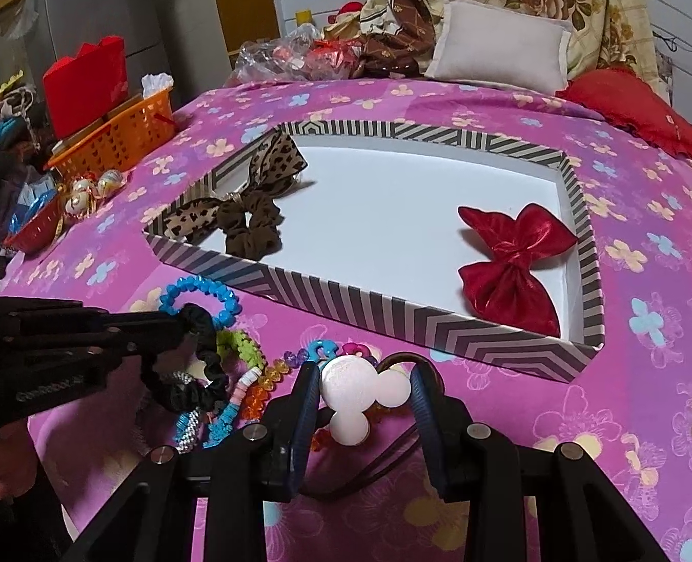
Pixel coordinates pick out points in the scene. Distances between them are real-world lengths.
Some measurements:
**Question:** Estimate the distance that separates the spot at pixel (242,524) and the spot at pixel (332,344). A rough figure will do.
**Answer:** ~13 centimetres

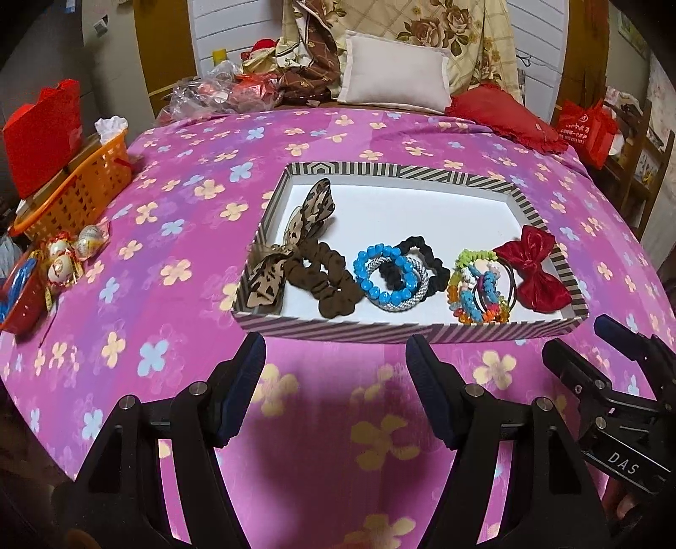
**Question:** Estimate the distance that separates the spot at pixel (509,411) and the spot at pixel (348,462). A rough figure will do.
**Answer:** ~13 centimetres

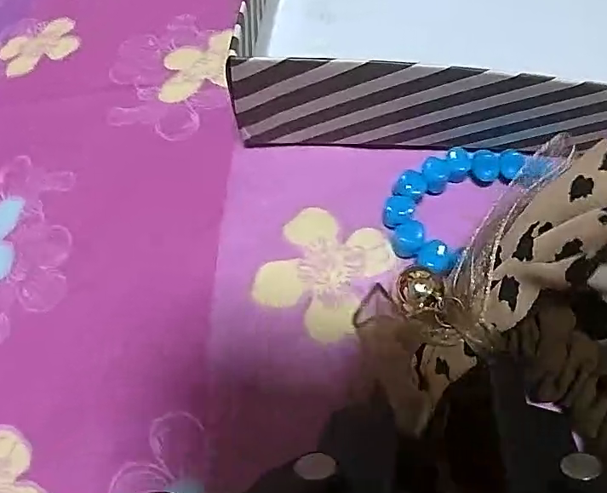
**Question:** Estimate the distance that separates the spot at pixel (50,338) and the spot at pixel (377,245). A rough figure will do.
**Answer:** ~10 centimetres

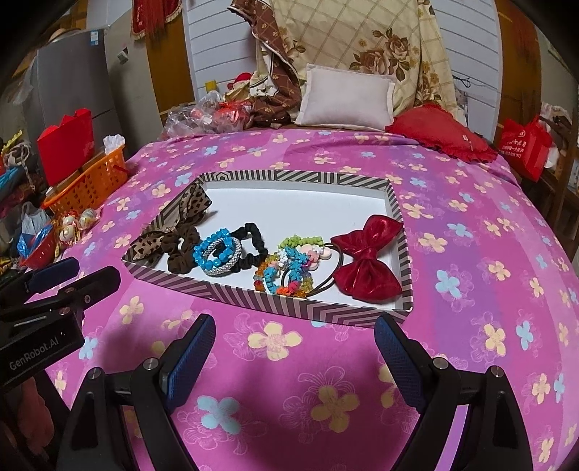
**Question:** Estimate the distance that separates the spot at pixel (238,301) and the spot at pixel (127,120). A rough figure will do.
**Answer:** ~190 centimetres

